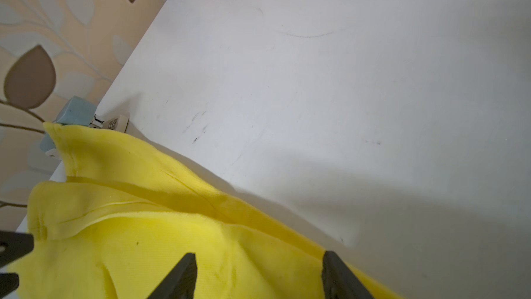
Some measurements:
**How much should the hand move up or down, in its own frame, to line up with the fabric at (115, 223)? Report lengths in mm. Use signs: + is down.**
62

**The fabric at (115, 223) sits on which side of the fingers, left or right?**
left

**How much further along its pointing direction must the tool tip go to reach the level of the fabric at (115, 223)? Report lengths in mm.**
86

